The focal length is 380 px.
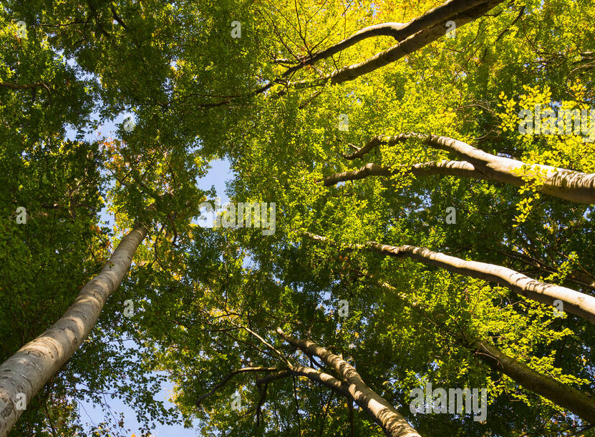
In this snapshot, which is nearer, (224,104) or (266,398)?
(224,104)

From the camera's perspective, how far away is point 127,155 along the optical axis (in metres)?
13.2

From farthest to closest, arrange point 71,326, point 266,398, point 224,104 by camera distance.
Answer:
point 266,398 → point 224,104 → point 71,326

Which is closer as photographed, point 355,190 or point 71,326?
point 71,326

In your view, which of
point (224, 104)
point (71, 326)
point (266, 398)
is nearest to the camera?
point (71, 326)

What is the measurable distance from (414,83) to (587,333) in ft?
33.3

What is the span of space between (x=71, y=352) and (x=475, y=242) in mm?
13204

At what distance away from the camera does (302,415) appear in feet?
45.0

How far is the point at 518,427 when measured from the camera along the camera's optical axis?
39.0 ft

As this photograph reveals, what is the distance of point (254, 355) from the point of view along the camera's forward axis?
13302 mm

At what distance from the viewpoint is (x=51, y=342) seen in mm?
4991

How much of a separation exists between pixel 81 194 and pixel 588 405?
45.2ft

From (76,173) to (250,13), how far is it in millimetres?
7075

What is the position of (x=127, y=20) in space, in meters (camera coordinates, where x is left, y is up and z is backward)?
(5.26, 6.02, -11.52)

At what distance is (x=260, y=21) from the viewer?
12.2 metres

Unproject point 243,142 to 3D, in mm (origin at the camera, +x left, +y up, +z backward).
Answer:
(1963, 2590, -13403)

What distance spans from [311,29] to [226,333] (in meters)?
10.6

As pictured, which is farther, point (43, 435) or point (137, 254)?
point (137, 254)

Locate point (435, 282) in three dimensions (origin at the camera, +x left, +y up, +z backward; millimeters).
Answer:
(-3534, -1757, -10746)

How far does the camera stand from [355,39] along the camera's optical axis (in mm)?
9300

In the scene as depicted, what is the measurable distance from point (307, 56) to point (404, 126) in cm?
369

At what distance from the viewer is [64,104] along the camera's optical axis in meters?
12.2

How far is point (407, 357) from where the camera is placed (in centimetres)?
1137
